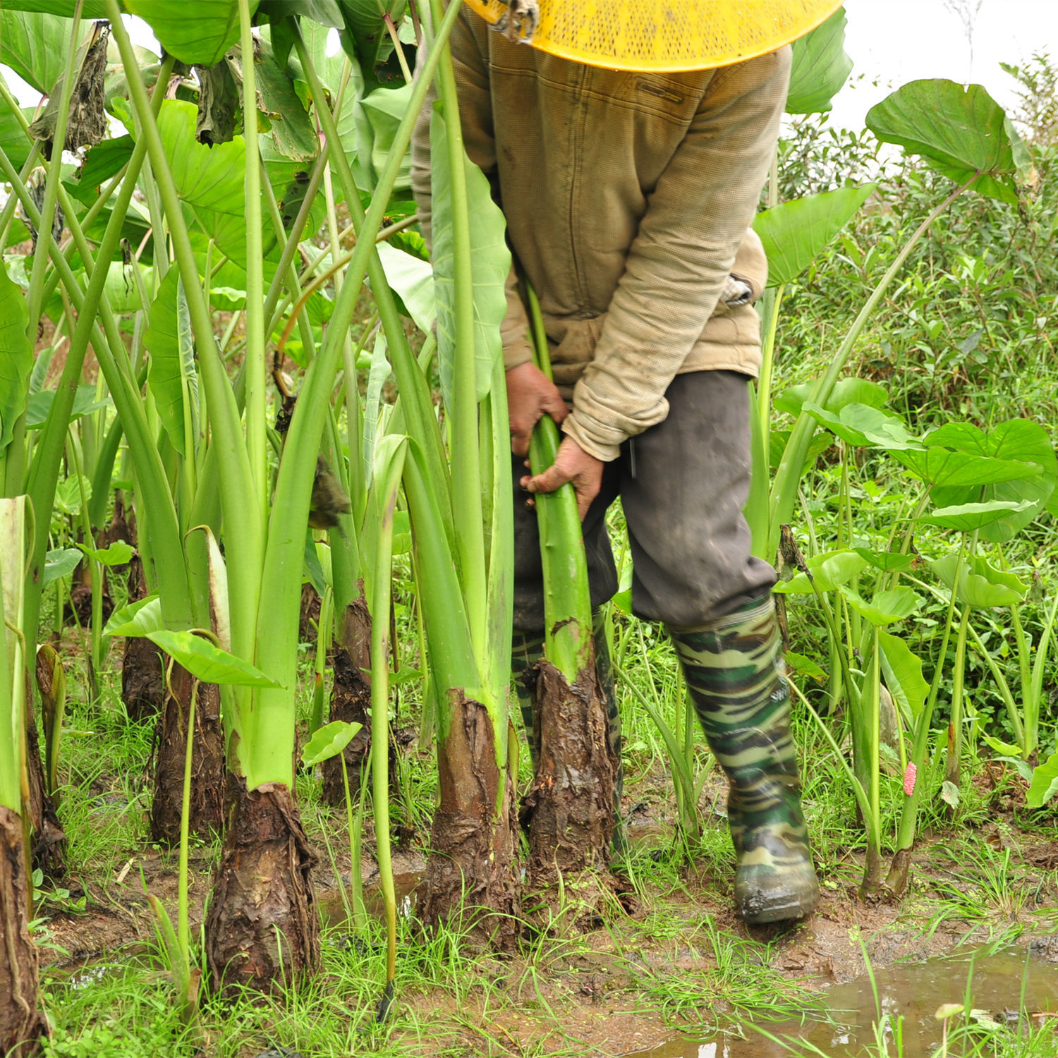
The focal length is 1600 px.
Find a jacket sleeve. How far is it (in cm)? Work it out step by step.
Location: (683, 254)
Edge pixels: (594, 454), (784, 48)
Apparent size = sqrt((784 - 594)^2 + (454 - 48)^2) = 448 px
Physical size ≈ 53.7 cm
Distance from the camera = focal length * physical size / apparent size = 1600 * 53.7 / 448 = 191.8 cm
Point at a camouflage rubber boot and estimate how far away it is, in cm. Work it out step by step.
Location: (755, 757)
Edge pixels: (729, 613), (783, 918)
Apparent size = sqrt((783 - 729)^2 + (918 - 613)^2) = 310 px
Physical size ≈ 38.6 cm
Distance from the camera = focal length * physical size / apparent size = 1600 * 38.6 / 310 = 199.2 cm
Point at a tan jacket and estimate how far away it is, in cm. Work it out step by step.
Location: (621, 214)
Edge pixels: (570, 61), (666, 414)
Apparent size = sqrt((666 - 570)^2 + (414 - 61)^2) = 366 px
Physical size ≈ 44.0 cm
Distance from the camera = focal length * physical size / apparent size = 1600 * 44.0 / 366 = 192.3 cm
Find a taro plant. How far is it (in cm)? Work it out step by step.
Location: (564, 685)
Edge pixels: (530, 287), (573, 879)
Apparent size = sqrt((573 - 530)^2 + (879 - 287)^2) = 594 px
Physical size ≈ 73.1 cm
Distance from the camera = focal length * physical size / apparent size = 1600 * 73.1 / 594 = 196.9 cm
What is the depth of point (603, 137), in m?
1.902
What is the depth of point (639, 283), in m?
1.935
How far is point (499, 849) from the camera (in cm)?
187.0
